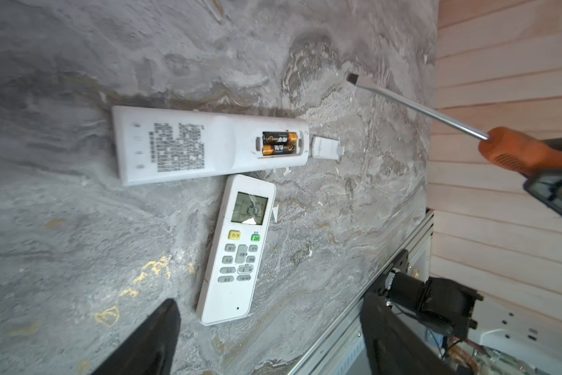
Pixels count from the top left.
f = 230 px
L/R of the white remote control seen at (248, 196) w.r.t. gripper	left
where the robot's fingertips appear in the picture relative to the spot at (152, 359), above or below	above
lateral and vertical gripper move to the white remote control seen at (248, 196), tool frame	left by 0.02 m / down by 0.02 m
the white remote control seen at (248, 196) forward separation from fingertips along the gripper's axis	0.12 m
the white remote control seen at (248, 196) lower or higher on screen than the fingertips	higher
